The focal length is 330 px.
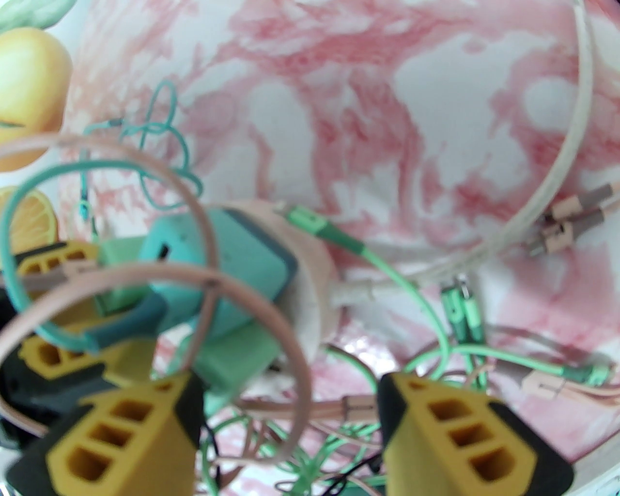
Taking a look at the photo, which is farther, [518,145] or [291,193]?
[291,193]

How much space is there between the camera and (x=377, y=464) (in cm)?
15.6

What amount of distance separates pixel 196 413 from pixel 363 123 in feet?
0.443

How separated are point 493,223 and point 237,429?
0.802 ft

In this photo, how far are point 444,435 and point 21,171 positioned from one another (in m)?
0.687

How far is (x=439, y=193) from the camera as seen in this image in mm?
125

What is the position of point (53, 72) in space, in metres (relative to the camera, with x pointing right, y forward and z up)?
(-0.447, 0.409, 0.305)

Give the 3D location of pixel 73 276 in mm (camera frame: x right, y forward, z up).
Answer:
(-83, 102, -16)

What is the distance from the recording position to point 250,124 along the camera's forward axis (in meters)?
0.179

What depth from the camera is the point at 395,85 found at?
0.128 m

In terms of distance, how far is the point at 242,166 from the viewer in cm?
18.6

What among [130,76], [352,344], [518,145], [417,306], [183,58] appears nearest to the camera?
[518,145]

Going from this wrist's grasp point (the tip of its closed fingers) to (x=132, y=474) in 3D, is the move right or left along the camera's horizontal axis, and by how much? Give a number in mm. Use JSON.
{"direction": "left", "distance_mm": 33}

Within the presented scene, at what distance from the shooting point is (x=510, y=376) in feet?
0.361

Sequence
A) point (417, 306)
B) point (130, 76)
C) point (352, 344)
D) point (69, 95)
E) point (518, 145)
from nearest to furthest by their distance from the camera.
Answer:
1. point (518, 145)
2. point (417, 306)
3. point (352, 344)
4. point (130, 76)
5. point (69, 95)

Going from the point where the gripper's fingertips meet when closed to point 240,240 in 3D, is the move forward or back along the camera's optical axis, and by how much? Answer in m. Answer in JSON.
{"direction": "forward", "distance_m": 0.022}

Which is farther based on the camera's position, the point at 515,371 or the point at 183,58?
the point at 183,58

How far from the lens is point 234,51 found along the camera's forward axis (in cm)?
17.9

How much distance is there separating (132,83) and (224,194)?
0.175 metres

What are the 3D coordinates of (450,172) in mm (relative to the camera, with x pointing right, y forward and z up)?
(66, 121, 26)

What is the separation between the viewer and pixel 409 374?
0.084 m

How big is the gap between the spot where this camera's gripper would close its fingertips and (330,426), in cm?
10.8

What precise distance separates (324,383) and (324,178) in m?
0.116

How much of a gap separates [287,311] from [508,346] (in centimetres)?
10.2

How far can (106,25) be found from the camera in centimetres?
30.6

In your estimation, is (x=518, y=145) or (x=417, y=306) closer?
(x=518, y=145)

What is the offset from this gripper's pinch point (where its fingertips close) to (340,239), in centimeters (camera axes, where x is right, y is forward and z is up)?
(1.9, 4.7, 4.7)
